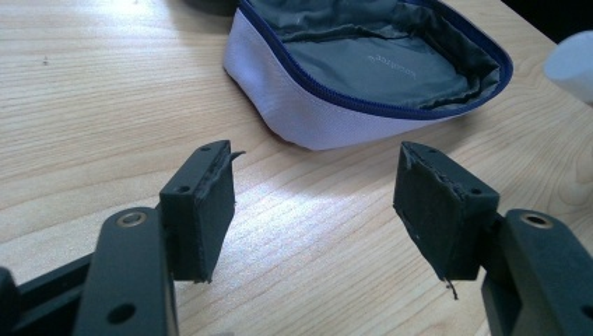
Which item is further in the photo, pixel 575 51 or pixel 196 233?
pixel 575 51

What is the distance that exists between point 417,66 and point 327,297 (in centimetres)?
21.0

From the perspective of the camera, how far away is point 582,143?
0.300 m

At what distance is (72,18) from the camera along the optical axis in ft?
0.585

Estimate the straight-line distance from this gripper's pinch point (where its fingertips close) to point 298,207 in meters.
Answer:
0.054

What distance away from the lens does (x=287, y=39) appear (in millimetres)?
215

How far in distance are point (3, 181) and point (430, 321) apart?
0.194 meters

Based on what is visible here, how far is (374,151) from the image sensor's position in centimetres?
19.7

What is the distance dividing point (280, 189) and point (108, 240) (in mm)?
99

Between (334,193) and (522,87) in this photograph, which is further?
(522,87)

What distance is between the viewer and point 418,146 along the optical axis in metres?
0.101

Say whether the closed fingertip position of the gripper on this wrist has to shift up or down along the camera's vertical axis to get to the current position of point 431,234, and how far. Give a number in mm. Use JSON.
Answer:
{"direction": "down", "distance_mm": 24}

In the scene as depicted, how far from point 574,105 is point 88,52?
1.548 feet

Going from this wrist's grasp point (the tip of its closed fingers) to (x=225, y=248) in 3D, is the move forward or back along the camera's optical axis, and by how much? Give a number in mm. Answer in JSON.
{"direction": "forward", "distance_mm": 25}

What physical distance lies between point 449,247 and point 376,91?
0.538ft

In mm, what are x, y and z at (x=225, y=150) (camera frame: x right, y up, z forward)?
(-23, 6, 100)

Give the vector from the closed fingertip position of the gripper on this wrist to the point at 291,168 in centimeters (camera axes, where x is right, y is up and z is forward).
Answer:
(-0.7, -0.5, 6.0)

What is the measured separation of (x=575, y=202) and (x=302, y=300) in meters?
0.245

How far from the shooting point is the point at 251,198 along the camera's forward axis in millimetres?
150

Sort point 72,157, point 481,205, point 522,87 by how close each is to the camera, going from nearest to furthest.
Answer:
point 481,205 → point 72,157 → point 522,87

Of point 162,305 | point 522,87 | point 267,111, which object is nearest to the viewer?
point 162,305

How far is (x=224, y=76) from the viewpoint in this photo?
0.192 metres

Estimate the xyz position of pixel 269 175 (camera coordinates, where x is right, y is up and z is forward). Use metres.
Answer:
(-0.015, -0.004, 0.161)

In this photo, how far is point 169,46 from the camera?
19.1 centimetres

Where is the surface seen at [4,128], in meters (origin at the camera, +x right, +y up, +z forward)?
(-0.127, 0.018, 0.131)

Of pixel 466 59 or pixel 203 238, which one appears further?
pixel 466 59

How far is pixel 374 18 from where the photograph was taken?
0.273 metres
